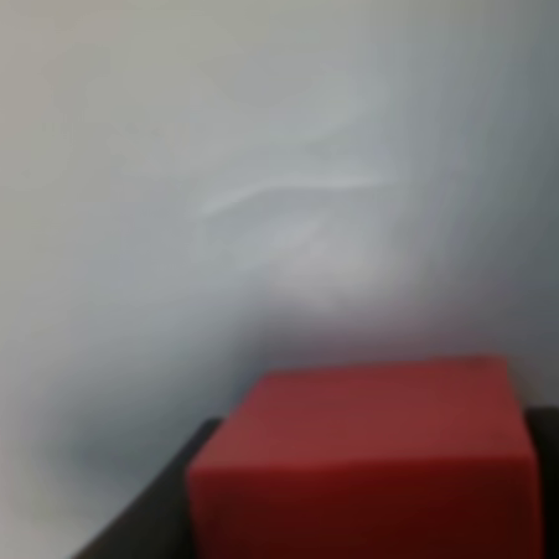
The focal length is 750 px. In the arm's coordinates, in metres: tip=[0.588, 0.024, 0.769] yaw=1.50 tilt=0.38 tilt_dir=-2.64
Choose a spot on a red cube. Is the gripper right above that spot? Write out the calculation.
Red cube: pixel (361, 455)
Where the gripper would land: (366, 450)
Offset right in the image ≈ 0.003 m
Offset up in the image ≈ 0.006 m
Image right, in the arm's axes = (cos(yaw), sin(yaw)) = (cos(1.50), sin(1.50)) = (0.071, 0.997)
Image up, in the arm's axes = (-sin(yaw), cos(yaw)) = (-0.997, 0.071)
Move = offset right × image right + offset up × image up = 0.003 × (0.071, 0.997) + 0.006 × (-0.997, 0.071) = (-0.006, 0.003) m
Target = tip + move = (0.588, 0.024) + (-0.006, 0.003) = (0.582, 0.027) m
Length of the move = √((-0.006)² + 0.003²) = 0.007 m
Lined up (within 0.02 m)? 0.007 < 0.02, so yes
